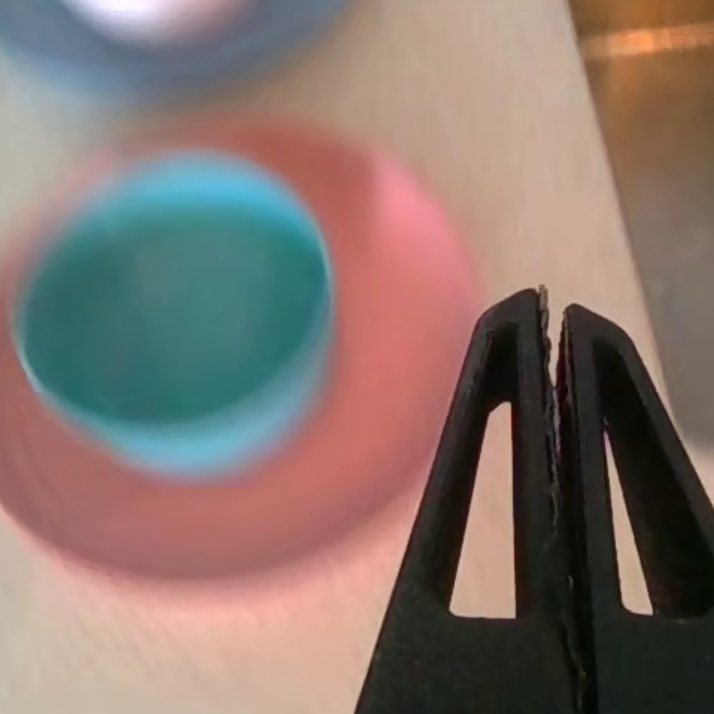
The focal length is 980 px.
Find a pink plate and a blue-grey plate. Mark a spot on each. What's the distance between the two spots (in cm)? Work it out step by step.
Pink plate: at (130, 522), depth ≈ 33.7 cm
Blue-grey plate: at (24, 18), depth ≈ 40.9 cm
Difference in the image plane ≈ 21.3 cm
Depth difference = 40.9 - 33.7 = 7.2 cm
Distance = √(difference in the image plane² + depth difference²) = √(21.3² + 7.2²) = 22.5 cm
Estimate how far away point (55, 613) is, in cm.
33.9
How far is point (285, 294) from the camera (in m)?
0.360
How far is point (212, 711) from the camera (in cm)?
32.6
